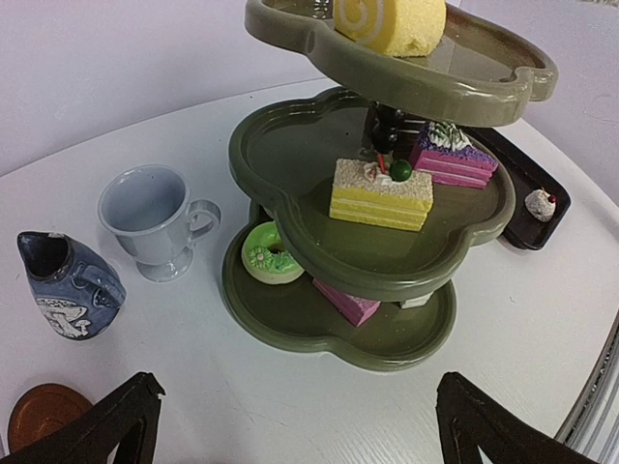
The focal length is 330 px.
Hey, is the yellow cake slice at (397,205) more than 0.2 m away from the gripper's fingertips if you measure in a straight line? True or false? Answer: false
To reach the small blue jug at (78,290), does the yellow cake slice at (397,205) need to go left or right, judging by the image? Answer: left
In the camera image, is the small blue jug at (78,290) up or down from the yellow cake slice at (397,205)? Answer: down
